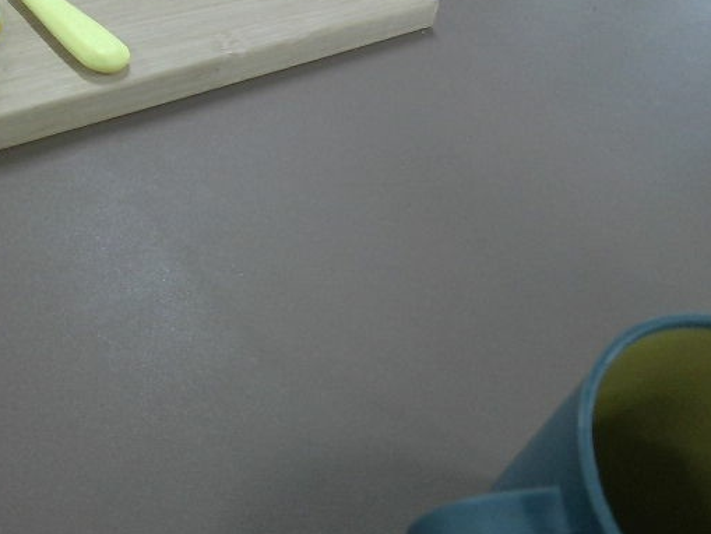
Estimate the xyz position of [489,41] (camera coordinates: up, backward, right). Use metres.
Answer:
(0.139, -0.404, 0.083)

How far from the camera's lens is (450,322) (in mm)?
255

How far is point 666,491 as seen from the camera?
176 mm

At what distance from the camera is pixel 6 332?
0.697ft

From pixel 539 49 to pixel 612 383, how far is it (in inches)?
12.27

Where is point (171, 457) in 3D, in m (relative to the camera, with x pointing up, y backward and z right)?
(-0.059, -0.198, -0.057)

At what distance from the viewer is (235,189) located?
0.908 ft

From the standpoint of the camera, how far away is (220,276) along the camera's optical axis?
246 mm

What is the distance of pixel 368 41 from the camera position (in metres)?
0.369

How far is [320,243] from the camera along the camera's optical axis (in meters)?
0.267

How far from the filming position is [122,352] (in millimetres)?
217

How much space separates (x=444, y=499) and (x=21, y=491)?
12.7cm

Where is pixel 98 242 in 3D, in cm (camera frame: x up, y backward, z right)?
(0.9, -24.4, -9.7)

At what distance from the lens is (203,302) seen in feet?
0.775

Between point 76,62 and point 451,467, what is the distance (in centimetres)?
22.8

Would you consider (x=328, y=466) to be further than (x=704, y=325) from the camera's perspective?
Yes

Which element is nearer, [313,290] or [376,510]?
[376,510]

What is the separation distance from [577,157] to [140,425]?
0.843ft

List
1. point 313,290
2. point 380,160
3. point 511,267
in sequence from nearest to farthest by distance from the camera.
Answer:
1. point 313,290
2. point 511,267
3. point 380,160

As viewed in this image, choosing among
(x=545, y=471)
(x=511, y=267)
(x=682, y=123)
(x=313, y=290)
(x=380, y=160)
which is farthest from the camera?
(x=682, y=123)

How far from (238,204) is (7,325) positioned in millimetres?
99

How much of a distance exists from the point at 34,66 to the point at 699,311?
30.7 cm

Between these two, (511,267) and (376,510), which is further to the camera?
(511,267)
